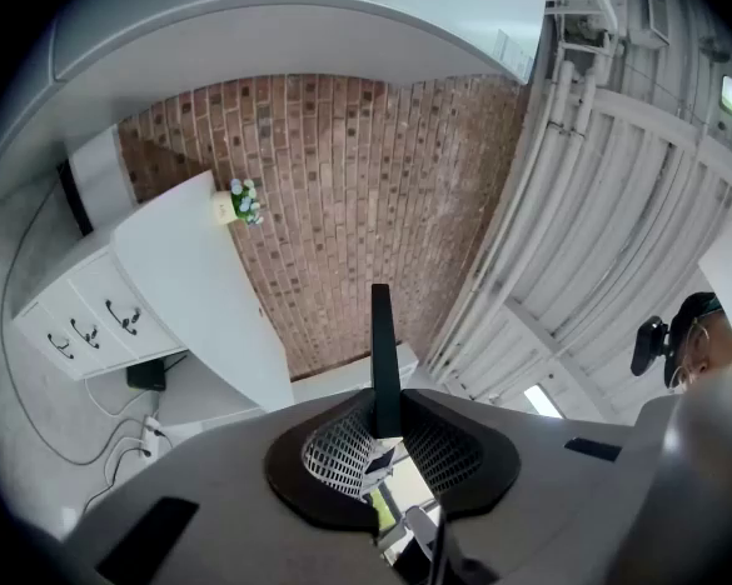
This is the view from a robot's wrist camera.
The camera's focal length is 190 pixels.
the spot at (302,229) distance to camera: 3.0 ft.
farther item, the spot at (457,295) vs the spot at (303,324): The spot at (457,295).
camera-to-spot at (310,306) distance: 4.2 ft.
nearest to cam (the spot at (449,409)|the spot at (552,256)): The spot at (449,409).
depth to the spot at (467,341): 6.6 ft.
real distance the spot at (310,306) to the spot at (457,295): 5.2 ft.
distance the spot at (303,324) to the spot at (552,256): 7.0 ft.
